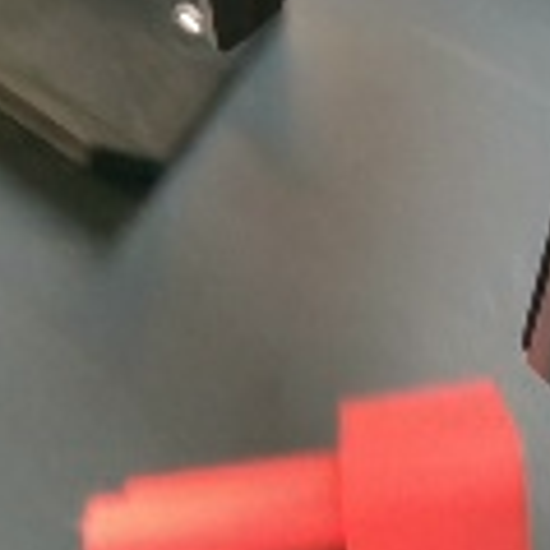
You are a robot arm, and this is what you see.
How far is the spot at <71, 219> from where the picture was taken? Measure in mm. The camera is 261 mm from the spot at <71, 219>.
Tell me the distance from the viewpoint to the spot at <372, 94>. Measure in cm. 27.7 cm from the camera.
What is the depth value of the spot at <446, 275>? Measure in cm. About 23.8 cm.
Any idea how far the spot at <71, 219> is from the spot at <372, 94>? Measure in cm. I'd say 11.6 cm.
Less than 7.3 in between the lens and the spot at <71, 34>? No.
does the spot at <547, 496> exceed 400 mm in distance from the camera No.
